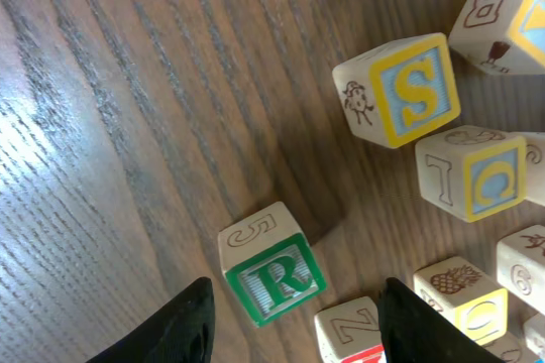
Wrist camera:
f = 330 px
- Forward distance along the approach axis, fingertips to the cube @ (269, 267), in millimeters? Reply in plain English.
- Close to 17 mm.
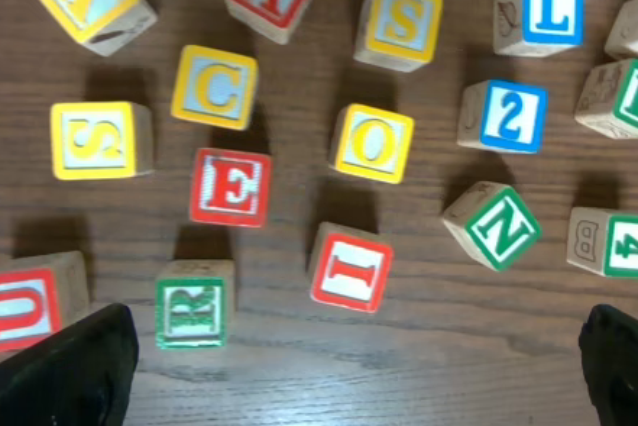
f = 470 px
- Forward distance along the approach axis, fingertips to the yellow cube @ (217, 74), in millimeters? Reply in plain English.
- Close to 116 mm.
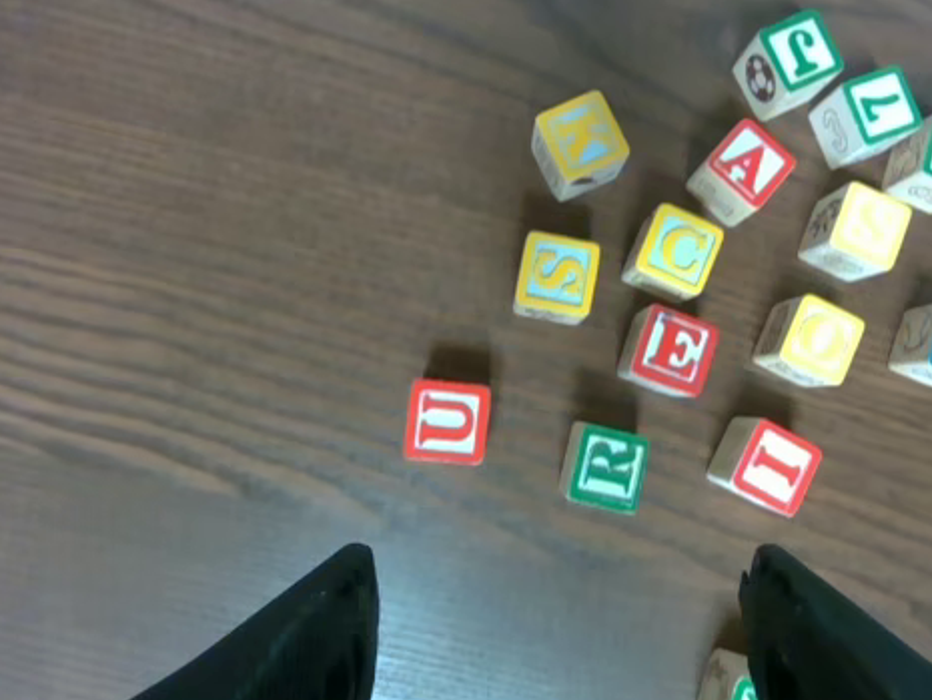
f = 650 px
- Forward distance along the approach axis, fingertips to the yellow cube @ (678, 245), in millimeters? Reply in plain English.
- Close to 186 mm.
